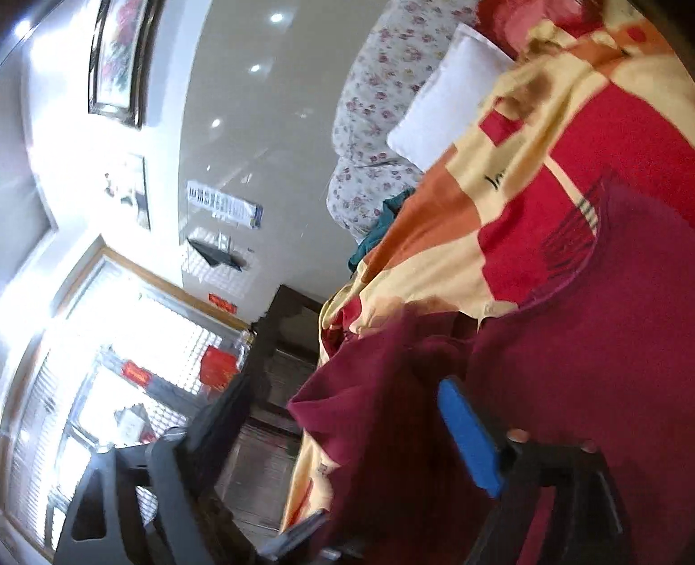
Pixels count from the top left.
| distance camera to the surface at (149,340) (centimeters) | 198 |
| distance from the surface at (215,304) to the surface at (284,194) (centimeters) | 149 |
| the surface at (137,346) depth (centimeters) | 189 |
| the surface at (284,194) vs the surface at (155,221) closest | surface at (284,194) |
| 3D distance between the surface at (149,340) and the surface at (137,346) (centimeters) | 14 |
